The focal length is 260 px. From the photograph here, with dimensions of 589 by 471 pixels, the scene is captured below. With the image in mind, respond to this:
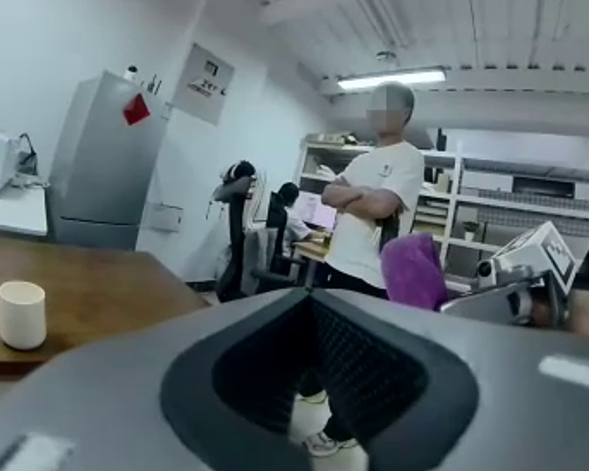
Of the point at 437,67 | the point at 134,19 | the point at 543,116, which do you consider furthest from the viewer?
the point at 543,116

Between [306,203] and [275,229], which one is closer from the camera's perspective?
[275,229]

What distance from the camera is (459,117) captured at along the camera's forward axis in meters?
2.96

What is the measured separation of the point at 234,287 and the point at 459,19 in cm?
325.5

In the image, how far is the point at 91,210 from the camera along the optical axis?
140.4cm

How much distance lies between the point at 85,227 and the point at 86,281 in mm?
1013

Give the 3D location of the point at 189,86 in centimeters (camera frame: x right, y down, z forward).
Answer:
(-100.1, -131.9, 203.6)

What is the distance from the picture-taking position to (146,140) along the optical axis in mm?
1556

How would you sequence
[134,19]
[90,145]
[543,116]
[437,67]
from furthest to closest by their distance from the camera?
[543,116] → [437,67] → [134,19] → [90,145]

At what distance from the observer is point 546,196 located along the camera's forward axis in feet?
7.28

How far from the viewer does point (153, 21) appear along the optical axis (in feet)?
5.63

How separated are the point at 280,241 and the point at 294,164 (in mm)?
1921

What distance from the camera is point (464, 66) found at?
250.9 cm

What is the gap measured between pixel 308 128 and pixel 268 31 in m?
1.57

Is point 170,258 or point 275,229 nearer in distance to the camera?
point 275,229

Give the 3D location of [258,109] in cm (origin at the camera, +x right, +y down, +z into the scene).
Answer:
(-45.0, -148.5, 282.2)

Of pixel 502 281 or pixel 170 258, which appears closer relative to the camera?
pixel 502 281

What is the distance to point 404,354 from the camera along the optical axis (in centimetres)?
7.1

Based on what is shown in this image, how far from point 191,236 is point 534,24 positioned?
4.18 m

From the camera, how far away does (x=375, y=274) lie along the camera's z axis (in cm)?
95.2

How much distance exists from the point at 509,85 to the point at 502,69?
0.803ft

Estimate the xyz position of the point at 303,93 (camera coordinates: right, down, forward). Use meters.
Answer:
(0.117, -2.081, 3.436)

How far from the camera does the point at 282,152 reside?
336.1cm
